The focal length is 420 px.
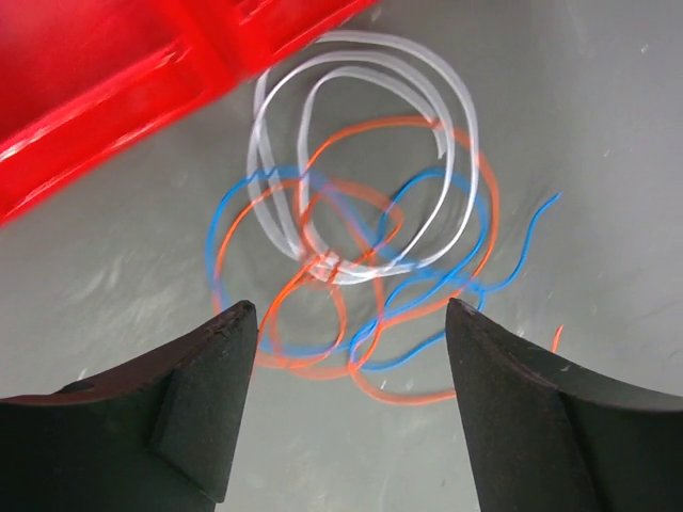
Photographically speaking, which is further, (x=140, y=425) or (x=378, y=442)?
(x=378, y=442)

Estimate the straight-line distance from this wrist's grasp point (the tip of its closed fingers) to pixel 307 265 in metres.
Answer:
0.08

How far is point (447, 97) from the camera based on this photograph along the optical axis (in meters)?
0.20

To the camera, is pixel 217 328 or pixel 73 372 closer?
pixel 217 328

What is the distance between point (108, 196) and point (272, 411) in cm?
14.8

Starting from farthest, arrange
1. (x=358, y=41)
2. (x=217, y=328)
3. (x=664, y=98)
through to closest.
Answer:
1. (x=664, y=98)
2. (x=358, y=41)
3. (x=217, y=328)

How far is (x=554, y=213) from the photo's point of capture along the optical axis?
0.23m

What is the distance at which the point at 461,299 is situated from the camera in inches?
9.44

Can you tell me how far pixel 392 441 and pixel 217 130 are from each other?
0.21 metres

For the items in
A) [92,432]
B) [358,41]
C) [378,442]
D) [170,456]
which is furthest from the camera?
[378,442]

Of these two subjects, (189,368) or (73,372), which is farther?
(73,372)

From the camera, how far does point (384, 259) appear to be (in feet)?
0.74

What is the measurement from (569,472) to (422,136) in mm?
171

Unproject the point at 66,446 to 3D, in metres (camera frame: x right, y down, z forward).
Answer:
(-0.036, 0.025, 0.053)

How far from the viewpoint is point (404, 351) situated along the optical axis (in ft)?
0.81

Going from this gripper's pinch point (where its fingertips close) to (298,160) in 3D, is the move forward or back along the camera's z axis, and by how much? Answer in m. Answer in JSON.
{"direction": "forward", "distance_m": 0.054}

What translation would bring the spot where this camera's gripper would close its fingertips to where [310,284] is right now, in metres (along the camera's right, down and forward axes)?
(-0.021, -0.004, 0.075)

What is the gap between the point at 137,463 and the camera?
0.222ft

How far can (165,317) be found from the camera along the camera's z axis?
0.721ft

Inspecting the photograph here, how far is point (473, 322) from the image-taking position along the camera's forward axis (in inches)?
4.62

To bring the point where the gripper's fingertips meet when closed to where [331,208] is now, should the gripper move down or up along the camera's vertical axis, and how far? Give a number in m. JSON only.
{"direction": "up", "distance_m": 0.044}

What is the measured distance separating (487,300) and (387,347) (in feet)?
0.21

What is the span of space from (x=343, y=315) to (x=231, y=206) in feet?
0.28

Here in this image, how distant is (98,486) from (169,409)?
0.058 feet

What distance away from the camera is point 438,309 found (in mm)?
240

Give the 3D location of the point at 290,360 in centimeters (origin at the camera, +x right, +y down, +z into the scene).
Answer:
(-3.2, 5.9, 23.8)

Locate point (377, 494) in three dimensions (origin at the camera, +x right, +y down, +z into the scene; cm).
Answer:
(2.0, 16.1, 28.1)
